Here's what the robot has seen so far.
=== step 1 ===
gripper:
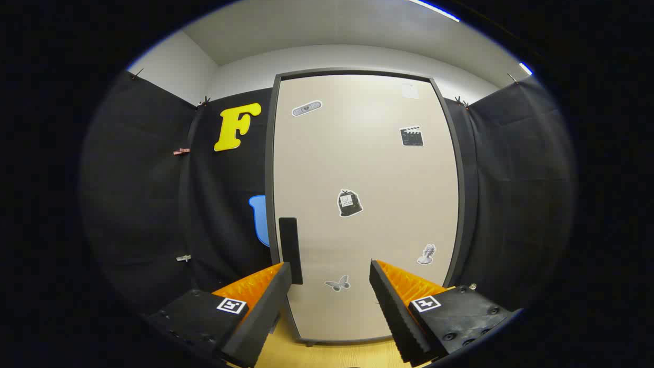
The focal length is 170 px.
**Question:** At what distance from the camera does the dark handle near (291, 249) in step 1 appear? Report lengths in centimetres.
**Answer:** 28.4

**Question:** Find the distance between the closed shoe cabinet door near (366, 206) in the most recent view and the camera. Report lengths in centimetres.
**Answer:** 28.1

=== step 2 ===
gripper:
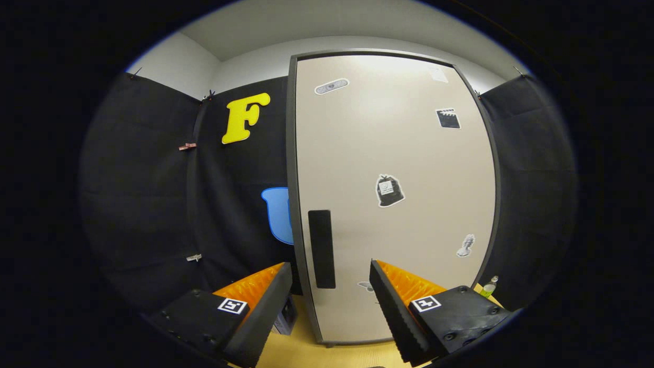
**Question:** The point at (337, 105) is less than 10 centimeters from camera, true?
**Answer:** no

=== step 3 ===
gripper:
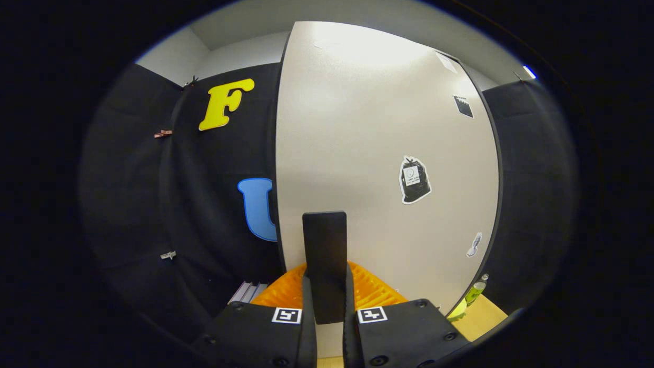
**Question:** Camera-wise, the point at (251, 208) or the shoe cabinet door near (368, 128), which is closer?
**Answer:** shoe cabinet door near (368, 128)

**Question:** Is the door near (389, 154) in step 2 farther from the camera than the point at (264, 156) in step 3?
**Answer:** no

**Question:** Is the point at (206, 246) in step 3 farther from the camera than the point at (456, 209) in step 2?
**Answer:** yes

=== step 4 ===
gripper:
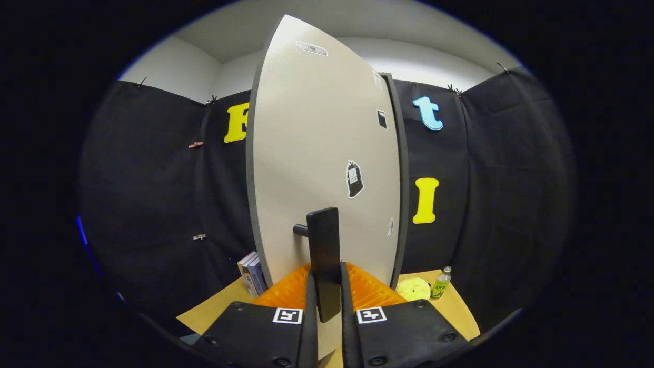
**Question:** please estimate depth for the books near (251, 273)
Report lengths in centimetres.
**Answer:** 56.2

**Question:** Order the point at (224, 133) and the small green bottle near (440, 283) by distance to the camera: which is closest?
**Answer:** small green bottle near (440, 283)

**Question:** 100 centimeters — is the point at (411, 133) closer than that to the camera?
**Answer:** yes

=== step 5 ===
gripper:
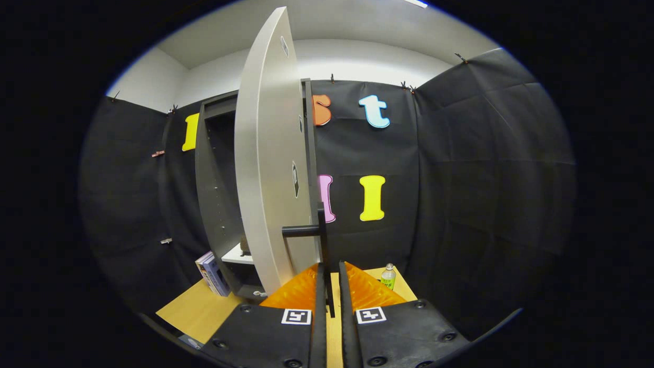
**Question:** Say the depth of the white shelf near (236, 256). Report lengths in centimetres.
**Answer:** 49.2

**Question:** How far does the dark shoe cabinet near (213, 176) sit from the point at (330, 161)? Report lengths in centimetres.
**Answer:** 56.6

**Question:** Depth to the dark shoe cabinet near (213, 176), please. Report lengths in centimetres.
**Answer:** 50.1

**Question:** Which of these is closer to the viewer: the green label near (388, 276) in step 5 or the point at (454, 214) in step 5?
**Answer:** green label near (388, 276) in step 5

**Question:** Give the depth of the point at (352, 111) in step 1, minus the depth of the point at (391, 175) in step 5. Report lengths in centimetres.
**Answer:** -61.9

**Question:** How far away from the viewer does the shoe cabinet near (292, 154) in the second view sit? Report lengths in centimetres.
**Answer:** 26.2

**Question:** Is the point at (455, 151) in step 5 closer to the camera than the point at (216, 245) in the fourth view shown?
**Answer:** yes

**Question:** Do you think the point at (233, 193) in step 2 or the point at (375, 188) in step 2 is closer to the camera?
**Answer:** point at (375, 188) in step 2

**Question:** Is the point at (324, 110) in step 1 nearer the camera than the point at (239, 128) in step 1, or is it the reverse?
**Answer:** point at (324, 110) in step 1

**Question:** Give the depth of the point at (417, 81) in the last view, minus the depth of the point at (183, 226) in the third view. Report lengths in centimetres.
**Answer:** 27.2

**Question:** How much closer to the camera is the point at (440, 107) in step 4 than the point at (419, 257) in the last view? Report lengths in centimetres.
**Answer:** 12.1

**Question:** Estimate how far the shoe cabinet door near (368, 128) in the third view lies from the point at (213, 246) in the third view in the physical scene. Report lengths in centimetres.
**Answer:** 91.5

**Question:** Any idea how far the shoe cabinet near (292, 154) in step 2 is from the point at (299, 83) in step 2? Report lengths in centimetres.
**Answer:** 15.9

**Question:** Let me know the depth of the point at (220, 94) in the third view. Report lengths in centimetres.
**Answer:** 65.0

